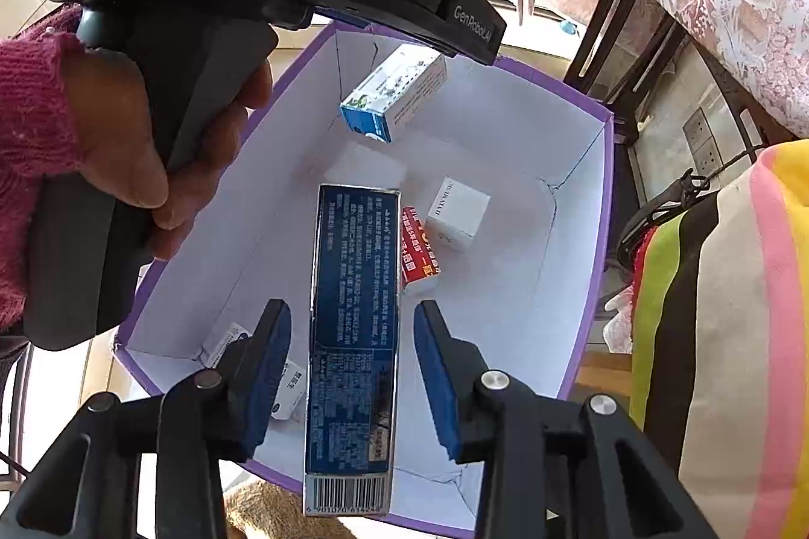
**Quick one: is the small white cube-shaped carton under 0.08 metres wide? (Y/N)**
Y

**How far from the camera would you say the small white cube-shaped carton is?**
0.274 metres

